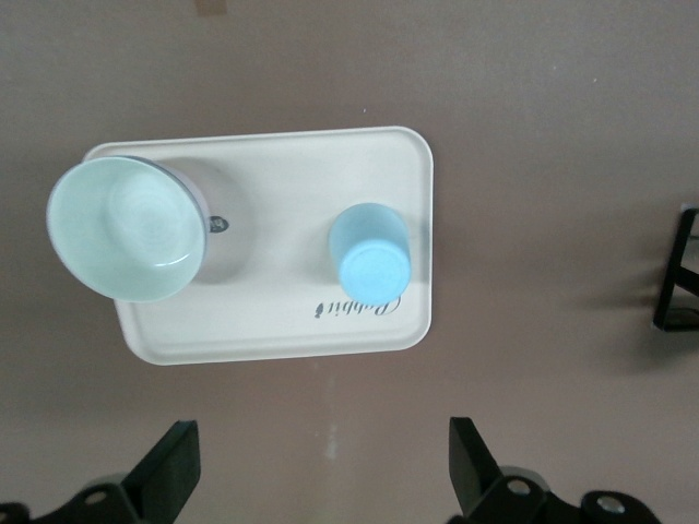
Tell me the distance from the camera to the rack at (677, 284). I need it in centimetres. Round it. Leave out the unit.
42

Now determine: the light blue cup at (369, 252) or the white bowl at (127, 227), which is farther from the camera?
white bowl

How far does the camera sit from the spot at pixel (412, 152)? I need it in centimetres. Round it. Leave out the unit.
37

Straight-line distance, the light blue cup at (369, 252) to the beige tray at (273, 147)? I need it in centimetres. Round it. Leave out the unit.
13

